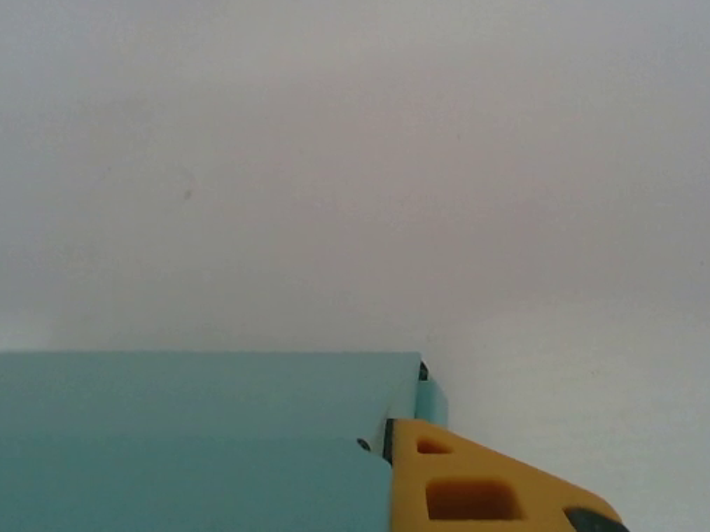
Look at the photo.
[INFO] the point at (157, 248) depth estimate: 0.224 m
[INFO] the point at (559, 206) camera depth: 0.217 m
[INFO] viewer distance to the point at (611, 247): 0.211 m
